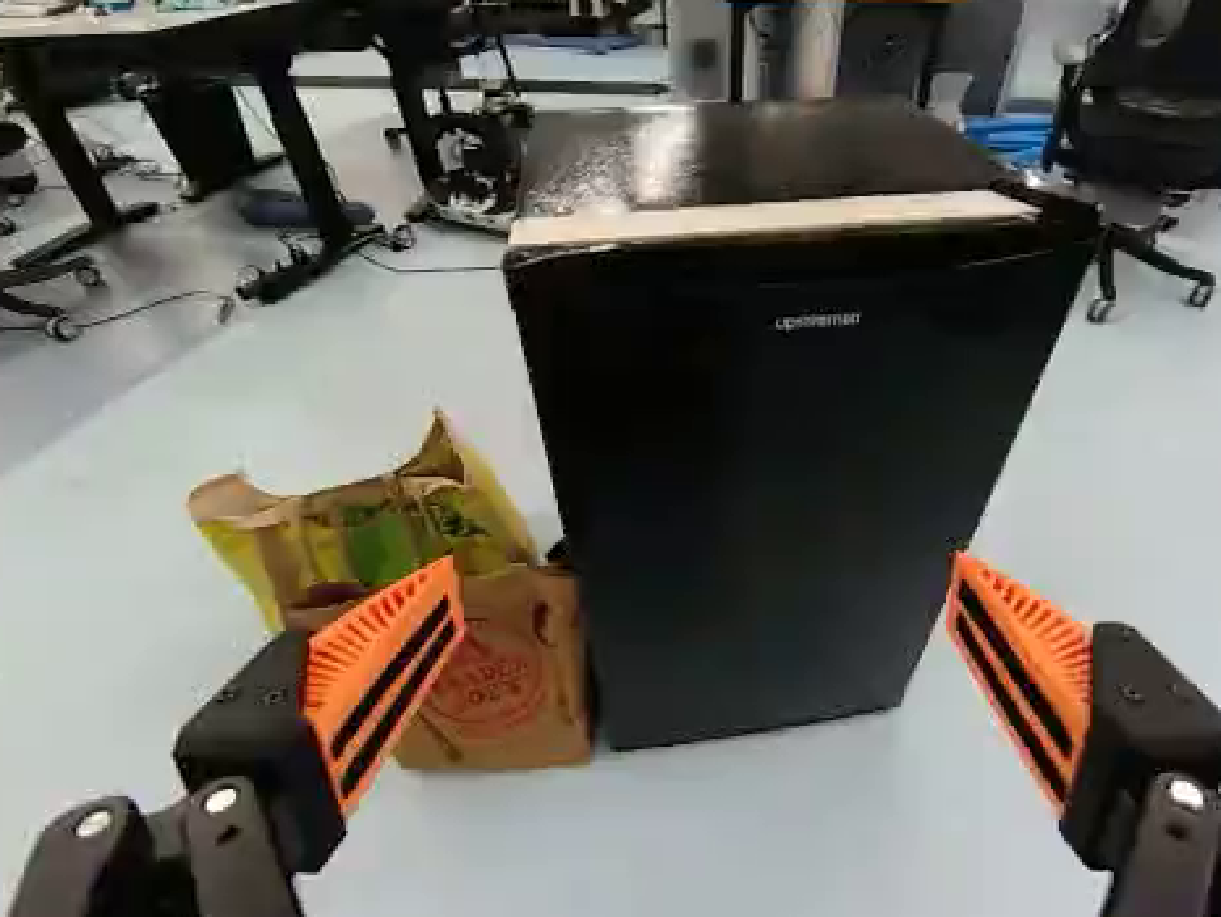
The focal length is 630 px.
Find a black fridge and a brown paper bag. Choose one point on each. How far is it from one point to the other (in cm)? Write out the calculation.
Black fridge: at (792, 441), depth ~ 57.0 cm
Brown paper bag: at (504, 682), depth ~ 86.2 cm
Offset in the image plane ~ 48.7 cm
Depth offset = 86.2 - 57.0 = 29.2 cm
Distance = sqrt(offset in the image plane**2 + depth offset**2) = sqrt(48.7**2 + 29.2**2) = 56.8 cm
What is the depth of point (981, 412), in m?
0.584
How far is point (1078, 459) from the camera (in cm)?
141.4
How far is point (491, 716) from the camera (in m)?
0.880
